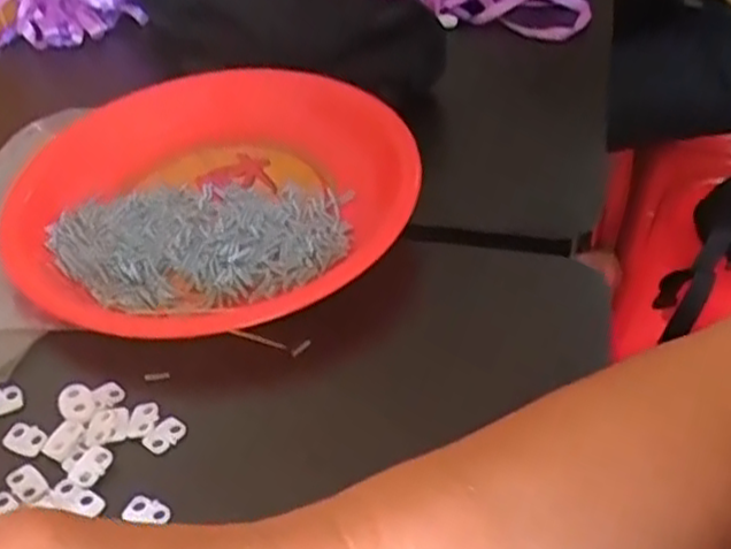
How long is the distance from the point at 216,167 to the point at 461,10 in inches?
10.78

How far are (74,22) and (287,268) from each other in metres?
0.36

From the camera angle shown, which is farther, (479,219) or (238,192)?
(479,219)

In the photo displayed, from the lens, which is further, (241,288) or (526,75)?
(526,75)

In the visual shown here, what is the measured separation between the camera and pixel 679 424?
0.29 m

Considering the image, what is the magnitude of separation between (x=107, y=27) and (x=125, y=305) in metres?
0.35

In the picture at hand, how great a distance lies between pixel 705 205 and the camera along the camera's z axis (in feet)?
2.95

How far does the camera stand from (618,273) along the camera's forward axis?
130.9 cm

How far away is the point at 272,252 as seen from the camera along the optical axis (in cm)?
44.5

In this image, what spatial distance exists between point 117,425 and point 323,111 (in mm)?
233

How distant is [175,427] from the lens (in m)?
0.37

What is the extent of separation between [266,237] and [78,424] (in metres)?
0.14

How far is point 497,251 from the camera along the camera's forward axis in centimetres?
46.3

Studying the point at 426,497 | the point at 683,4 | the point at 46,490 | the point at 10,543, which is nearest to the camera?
the point at 10,543

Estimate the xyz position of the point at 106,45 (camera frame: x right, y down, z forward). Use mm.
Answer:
(-212, -187, 688)

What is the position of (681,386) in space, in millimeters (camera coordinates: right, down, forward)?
(119, 42, 303)

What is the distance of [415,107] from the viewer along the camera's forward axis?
0.61 meters

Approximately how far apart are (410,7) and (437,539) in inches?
15.83

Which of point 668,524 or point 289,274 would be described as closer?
point 668,524

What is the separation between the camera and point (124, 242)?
1.501 ft

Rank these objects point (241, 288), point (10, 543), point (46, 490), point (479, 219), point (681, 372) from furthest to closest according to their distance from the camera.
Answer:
point (479, 219)
point (241, 288)
point (46, 490)
point (681, 372)
point (10, 543)

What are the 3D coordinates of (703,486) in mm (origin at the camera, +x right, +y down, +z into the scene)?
(115, 72, 272)

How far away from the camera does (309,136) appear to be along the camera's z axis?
20.19 inches
